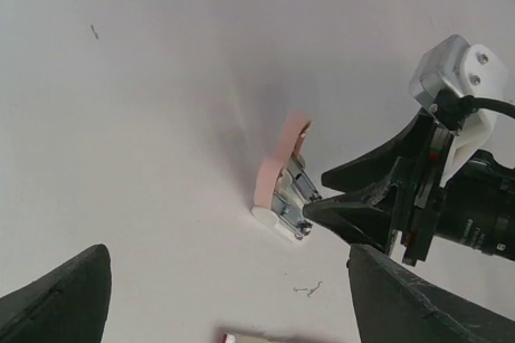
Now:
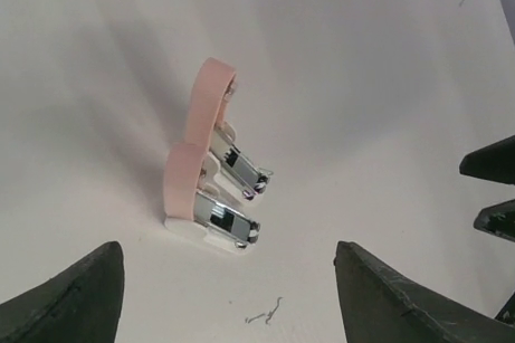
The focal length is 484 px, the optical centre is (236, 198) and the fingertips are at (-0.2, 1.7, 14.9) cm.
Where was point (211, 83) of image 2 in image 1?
[293, 126]
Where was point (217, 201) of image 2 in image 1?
[286, 203]
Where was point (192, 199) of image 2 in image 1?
[271, 197]
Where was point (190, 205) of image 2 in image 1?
[269, 200]
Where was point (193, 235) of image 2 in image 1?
[269, 221]
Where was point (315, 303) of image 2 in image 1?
[344, 293]
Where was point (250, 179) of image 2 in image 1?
[309, 194]
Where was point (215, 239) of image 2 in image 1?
[282, 228]
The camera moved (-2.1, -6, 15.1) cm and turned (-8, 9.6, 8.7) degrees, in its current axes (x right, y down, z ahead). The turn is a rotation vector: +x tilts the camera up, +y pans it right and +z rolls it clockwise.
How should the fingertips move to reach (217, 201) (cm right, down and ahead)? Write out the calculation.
Same point in image 1: (286, 203)
Lens distortion: small
With the camera's turn undone = (286, 203) rotated by (8, -9.6, -8.7) degrees = (200, 134)
Disparity in y = 134 − 201 = -67 px
Pixels from centre = 134 − 198 = -64 px
Depth = (focal length × move down − pixels from centre × move ahead) ÷ disparity = (484 × (-6) − (-64) × 15.1) ÷ (-67) = (-2904 − (-966.4)) ÷ (-67) = -1937.6 ÷ (-67) = 28.9 cm
Right of the camera = (x − centre x) × depth ÷ focal length = (217 − 236) × 28.9 ÷ 484 = -1.1 cm
Down from the camera = (y − centre y) × depth ÷ focal length = (201 − 198) × 28.9 ÷ 484 = 0.2 cm
Offset = (right, down, depth) − fingertips = (-1.1, 0.2, 28.9) − (-0.2, 1.7, 14.9) = (-0.9, -1.5, 14.0) cm
If I closed now, would that point be between the fingertips? no
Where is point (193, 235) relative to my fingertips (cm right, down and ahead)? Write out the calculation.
Same point in image 1: (269, 221)
Lens distortion: small
With the camera's turn undone = (269, 221) rotated by (8, -9.6, -8.7) degrees = (186, 154)
Disparity in y = 154 − 235 = -81 px
Pixels from centre = 154 − 198 = -44 px
Depth = (focal length × move down − pixels from centre × move ahead) ÷ disparity = (484 × (-6) − (-44) × 15.1) ÷ (-81) = (-2904 − (-664.4)) ÷ (-81) = -2239.6 ÷ (-81) = 27.6 cm
Right of the camera = (x − centre x) × depth ÷ focal length = (193 − 236) × 27.6 ÷ 484 = -2.5 cm
Down from the camera = (y − centre y) × depth ÷ focal length = (235 − 198) × 27.6 ÷ 484 = 2.1 cm
Offset = (right, down, depth) − fingertips = (-2.5, 2.1, 27.6) − (-0.2, 1.7, 14.9) = (-2.3, 0.4, 12.7) cm
If I closed now, would that point be between the fingertips? no
